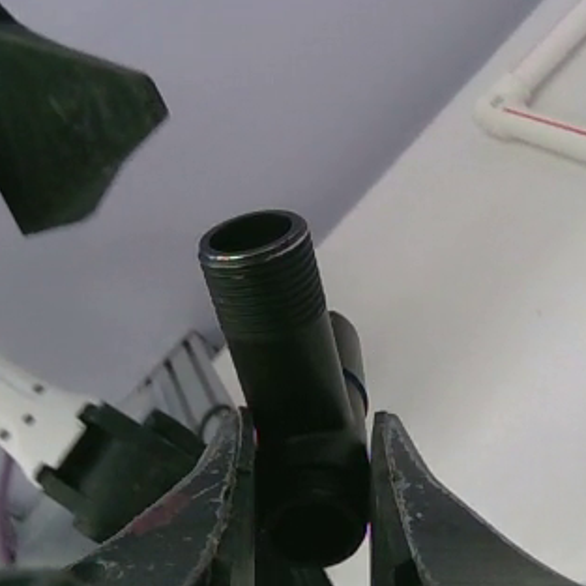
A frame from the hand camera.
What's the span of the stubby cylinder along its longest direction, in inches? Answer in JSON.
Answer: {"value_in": 2.6}
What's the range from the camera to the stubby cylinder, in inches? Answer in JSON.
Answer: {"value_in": 5.2}
